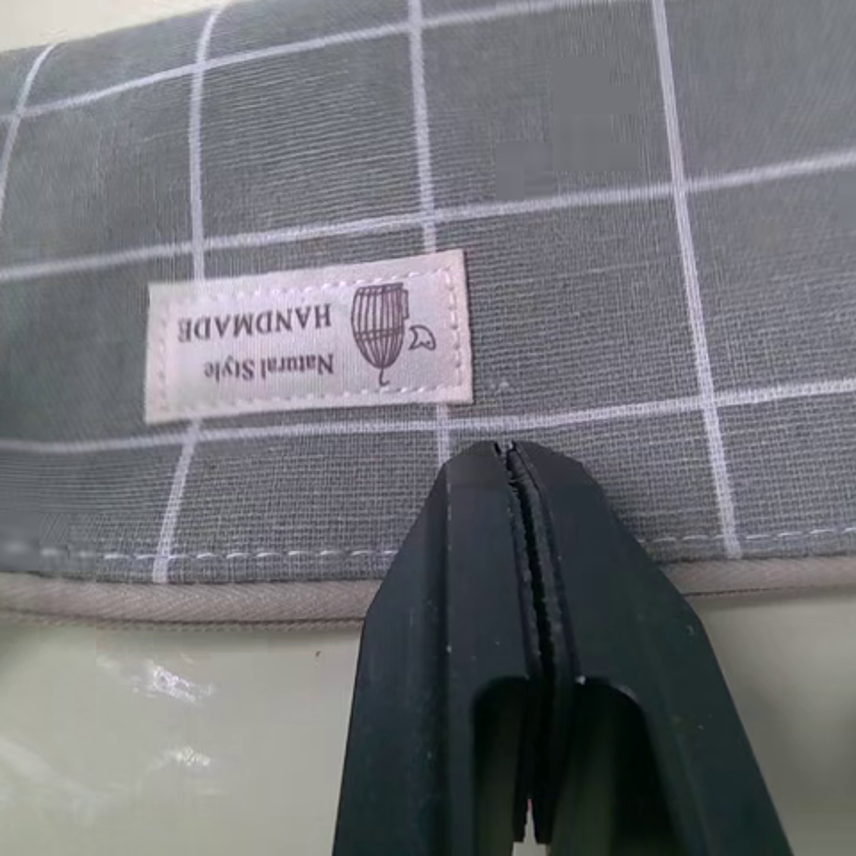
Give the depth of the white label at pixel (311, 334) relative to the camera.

10.9 cm.

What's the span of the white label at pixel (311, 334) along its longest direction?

5.2 cm.

